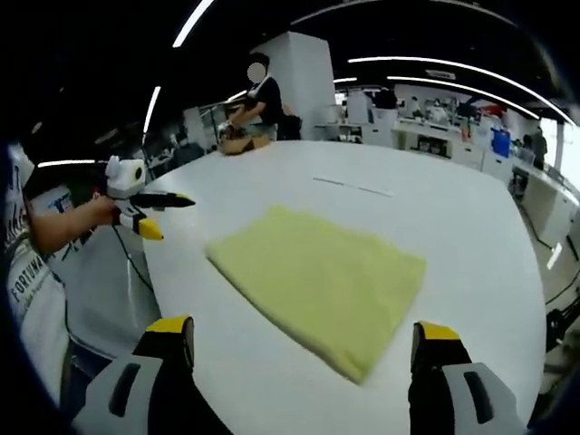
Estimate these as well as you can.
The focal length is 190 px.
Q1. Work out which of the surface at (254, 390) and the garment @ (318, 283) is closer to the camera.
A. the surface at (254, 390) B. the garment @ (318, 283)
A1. A.

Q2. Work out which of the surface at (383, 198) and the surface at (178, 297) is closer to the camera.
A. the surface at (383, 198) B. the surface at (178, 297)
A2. B.

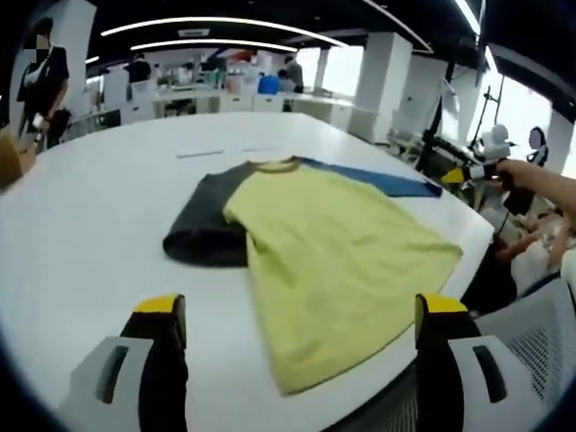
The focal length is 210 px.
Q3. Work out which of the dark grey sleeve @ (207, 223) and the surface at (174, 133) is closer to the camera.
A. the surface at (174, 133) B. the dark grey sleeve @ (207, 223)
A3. B.

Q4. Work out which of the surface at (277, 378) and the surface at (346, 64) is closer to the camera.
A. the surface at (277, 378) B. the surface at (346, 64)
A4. A.

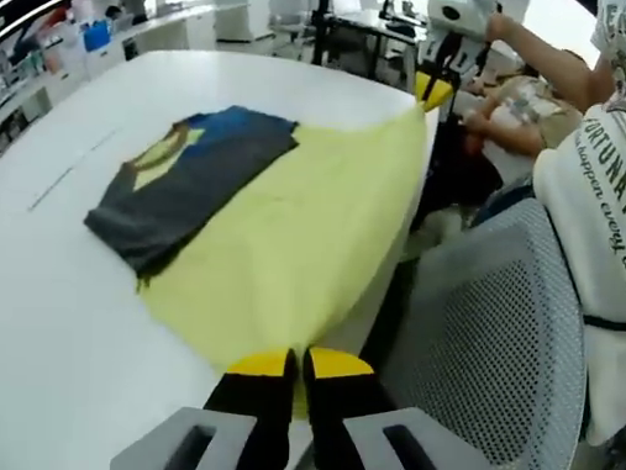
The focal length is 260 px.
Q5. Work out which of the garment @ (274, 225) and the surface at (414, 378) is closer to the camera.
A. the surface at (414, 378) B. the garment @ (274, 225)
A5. A.

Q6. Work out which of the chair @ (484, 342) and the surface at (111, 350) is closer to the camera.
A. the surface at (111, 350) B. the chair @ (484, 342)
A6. B.

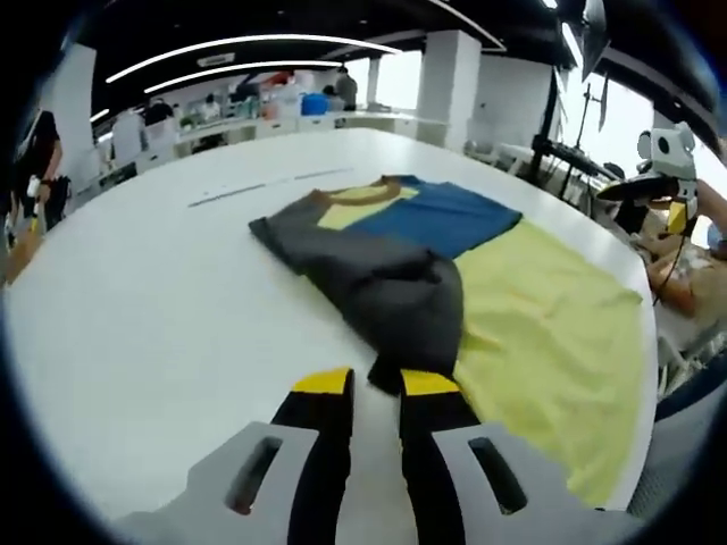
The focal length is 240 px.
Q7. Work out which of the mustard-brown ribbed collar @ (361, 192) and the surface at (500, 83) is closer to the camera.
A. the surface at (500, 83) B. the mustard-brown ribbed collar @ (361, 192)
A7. B.

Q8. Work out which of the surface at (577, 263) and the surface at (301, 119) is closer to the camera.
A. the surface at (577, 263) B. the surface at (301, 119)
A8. A.

